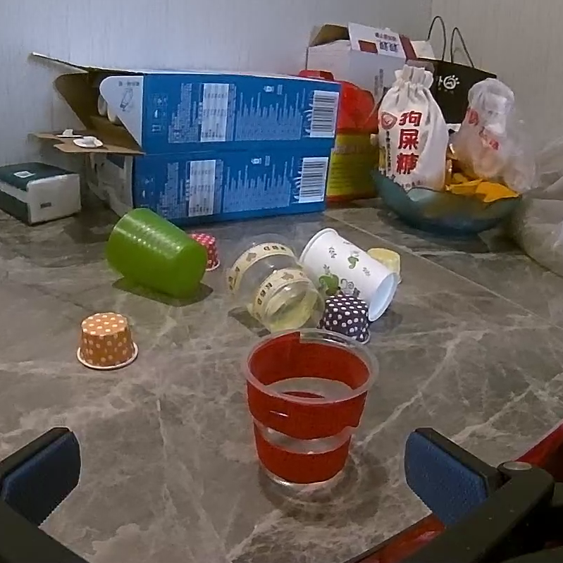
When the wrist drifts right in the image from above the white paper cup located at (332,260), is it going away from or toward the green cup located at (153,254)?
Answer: away from
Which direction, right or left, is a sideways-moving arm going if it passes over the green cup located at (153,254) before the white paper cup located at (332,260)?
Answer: right
